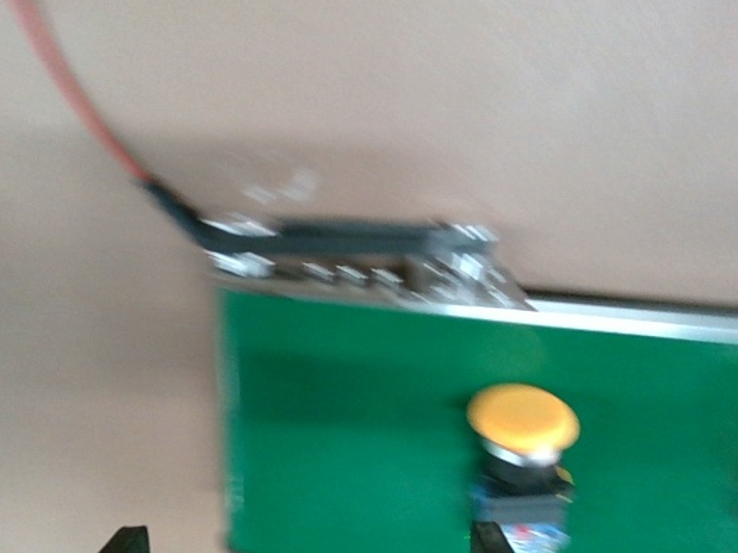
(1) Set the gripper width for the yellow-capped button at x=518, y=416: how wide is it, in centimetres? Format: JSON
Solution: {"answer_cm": 2.9}
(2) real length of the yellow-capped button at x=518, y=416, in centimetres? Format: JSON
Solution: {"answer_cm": 4.8}
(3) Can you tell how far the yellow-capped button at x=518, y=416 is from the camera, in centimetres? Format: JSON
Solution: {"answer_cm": 23.2}
